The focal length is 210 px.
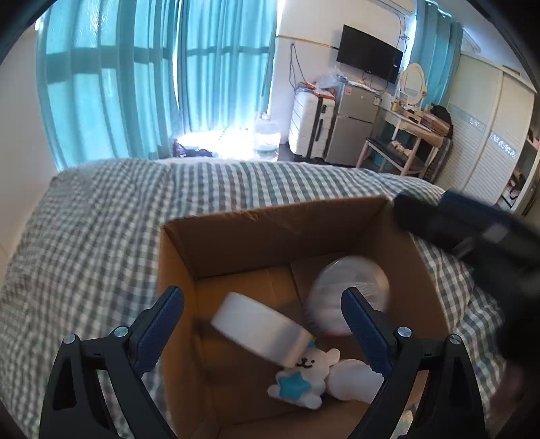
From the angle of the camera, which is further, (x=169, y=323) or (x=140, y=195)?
(x=140, y=195)

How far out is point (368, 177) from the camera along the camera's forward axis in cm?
39.3

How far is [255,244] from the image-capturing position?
195mm

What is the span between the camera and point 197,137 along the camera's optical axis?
1.856 metres

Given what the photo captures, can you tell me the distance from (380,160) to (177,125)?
2144mm

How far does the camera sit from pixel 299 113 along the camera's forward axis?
1.584 metres

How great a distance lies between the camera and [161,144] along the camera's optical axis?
4.698 ft

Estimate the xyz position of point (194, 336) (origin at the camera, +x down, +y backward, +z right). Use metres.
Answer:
(0.099, -0.172, -0.064)

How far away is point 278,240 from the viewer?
0.198 metres

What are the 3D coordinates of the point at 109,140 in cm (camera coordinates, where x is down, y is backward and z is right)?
(-44.7, -74.8, -75.6)

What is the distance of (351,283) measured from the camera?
0.500 feet

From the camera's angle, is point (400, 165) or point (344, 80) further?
point (344, 80)

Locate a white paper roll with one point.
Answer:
(260,329)

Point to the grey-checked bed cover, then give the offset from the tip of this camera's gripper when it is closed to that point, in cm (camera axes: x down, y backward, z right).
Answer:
[101,236], offset (-2.7, -11.0, -23.8)

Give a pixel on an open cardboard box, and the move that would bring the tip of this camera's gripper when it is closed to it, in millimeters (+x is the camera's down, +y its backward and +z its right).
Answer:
(257, 233), offset (-33, -50, -4)

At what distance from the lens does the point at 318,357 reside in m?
0.161

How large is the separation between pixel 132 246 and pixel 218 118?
206.1 centimetres

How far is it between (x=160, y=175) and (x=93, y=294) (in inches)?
10.01

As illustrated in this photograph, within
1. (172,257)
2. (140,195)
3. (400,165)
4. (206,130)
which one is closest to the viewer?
(172,257)

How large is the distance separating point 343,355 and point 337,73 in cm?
212.1

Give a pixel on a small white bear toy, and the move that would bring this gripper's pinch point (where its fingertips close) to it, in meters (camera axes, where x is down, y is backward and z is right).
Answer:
[304,373], offset (0.090, -0.018, 0.037)
